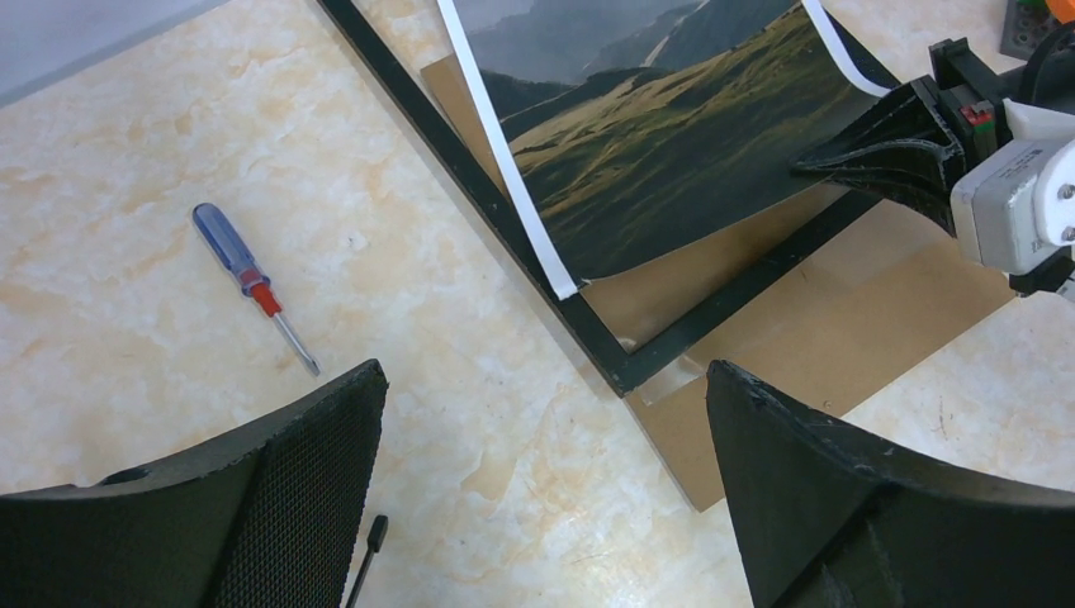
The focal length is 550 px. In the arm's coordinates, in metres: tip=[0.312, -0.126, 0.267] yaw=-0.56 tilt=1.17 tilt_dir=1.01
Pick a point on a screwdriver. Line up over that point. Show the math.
Screwdriver: pixel (222, 237)
Spot straight below the gripper: (544, 437)
Error right in the image ≈ -0.239 m
Error up in the image ≈ 0.140 m
Image right, in the arm's axes = (cos(yaw), sin(yaw)) = (cos(-0.56), sin(-0.56)) = (0.847, -0.531)
Image up, in the arm's axes = (-sin(yaw), cos(yaw)) = (0.531, 0.847)
Move = error right × image right + error up × image up = -0.239 × (0.847, -0.531) + 0.140 × (0.531, 0.847) = (-0.128, 0.245) m
New position = tip + move = (0.312, -0.126) + (-0.128, 0.245) = (0.184, 0.119) m
Length of the move = √((-0.128)² + 0.245²) = 0.276 m
Lined up before moving (within 0.02 m)? 0.276 ≥ 0.02, so no
